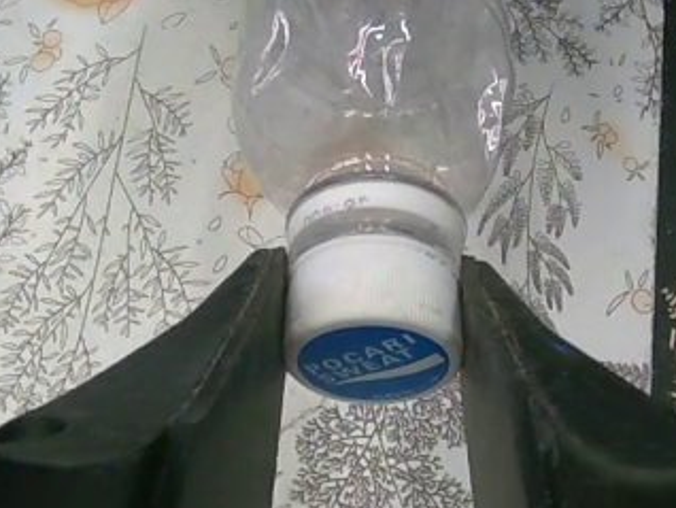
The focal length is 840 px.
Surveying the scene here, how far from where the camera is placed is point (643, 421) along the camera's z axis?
0.253 ft

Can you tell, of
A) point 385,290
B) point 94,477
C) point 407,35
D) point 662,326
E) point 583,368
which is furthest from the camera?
point 662,326

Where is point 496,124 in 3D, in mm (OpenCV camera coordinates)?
(30, -25, 157)

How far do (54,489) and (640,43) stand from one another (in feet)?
1.045

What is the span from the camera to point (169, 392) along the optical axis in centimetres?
8.8

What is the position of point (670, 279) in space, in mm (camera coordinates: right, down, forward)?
(126, 10, 309)

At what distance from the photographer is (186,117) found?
1.058ft

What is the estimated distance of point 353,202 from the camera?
13.8cm

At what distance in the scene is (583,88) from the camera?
315 mm

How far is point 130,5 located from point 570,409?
0.302 meters

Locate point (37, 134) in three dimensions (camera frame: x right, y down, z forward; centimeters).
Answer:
(-11.6, -4.6, 32.5)

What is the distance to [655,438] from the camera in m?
0.072

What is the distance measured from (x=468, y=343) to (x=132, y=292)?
199 millimetres

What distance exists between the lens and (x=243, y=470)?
0.105 meters

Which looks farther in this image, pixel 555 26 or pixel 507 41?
pixel 555 26

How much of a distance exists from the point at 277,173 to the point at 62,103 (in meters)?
0.198

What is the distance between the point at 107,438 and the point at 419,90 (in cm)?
9.4

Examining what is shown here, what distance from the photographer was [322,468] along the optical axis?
28.4 centimetres

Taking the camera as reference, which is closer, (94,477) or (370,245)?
(94,477)

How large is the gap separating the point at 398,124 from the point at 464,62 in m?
0.018

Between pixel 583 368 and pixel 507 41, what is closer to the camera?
pixel 583 368

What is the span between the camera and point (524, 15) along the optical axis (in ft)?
1.069

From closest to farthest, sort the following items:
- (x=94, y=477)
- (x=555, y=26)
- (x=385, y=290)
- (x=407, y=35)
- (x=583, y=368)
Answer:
1. (x=94, y=477)
2. (x=583, y=368)
3. (x=385, y=290)
4. (x=407, y=35)
5. (x=555, y=26)
